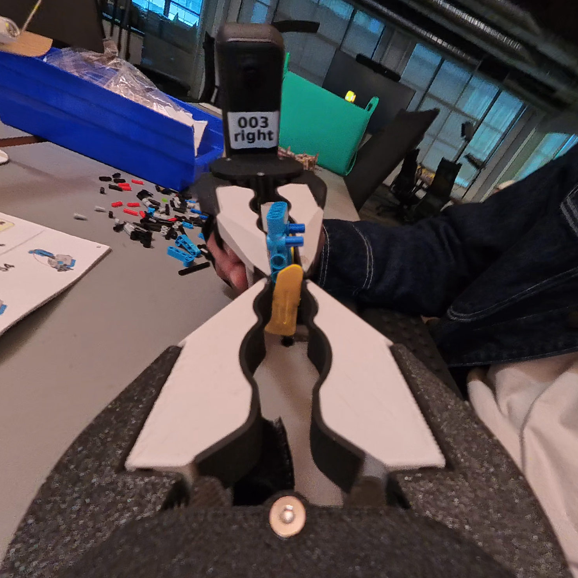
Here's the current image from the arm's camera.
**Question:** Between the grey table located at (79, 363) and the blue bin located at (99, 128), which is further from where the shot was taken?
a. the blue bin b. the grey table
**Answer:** a

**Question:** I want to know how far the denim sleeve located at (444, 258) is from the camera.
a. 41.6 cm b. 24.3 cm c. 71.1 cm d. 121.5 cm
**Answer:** a

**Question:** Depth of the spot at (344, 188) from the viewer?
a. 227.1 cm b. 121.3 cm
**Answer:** b

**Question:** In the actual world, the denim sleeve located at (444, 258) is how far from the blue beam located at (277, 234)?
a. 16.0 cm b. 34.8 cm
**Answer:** b

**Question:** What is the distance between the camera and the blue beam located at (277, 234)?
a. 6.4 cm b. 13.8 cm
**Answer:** b

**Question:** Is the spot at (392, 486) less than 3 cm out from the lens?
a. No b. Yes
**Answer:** a

